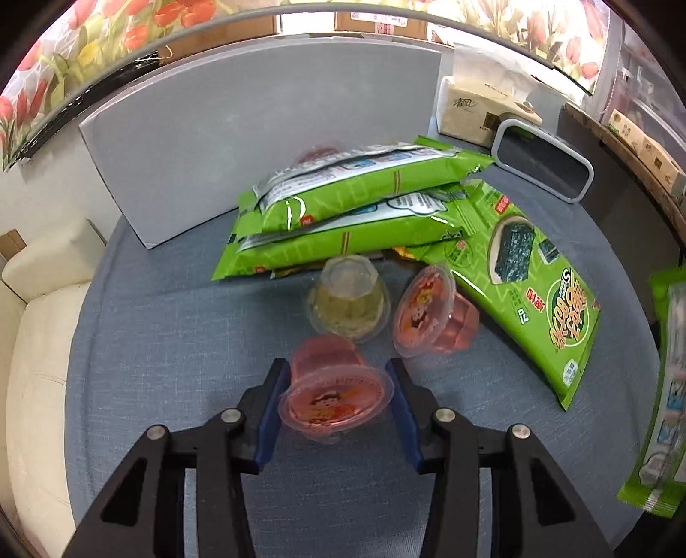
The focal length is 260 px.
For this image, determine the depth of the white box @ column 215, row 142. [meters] About 0.140 m from the camera.
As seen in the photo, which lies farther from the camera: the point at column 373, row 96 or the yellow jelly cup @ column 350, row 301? The more distant is the point at column 373, row 96.
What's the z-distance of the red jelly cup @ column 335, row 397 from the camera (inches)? Somewhere near 3.5 in.
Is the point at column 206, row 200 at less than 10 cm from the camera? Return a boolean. False
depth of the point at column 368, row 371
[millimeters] 90 mm or so.
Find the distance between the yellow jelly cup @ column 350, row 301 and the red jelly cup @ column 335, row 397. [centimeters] Straight line: 4.3 cm.
